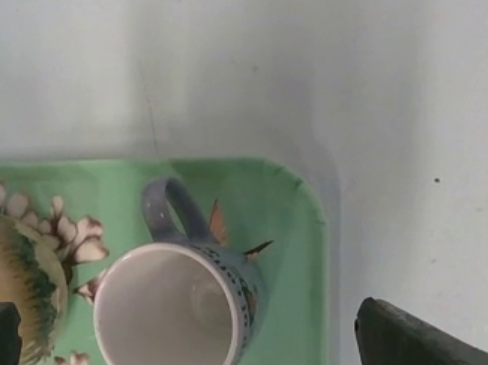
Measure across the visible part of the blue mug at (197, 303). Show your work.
Physical size ≈ 6.9 cm
Edges: (112, 264), (255, 330)
Size in pixels = sqrt((255 - 112)^2 + (330 - 264)^2) = 157 px
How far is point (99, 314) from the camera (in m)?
0.264
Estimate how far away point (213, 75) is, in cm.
32.9
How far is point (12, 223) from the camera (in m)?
0.333
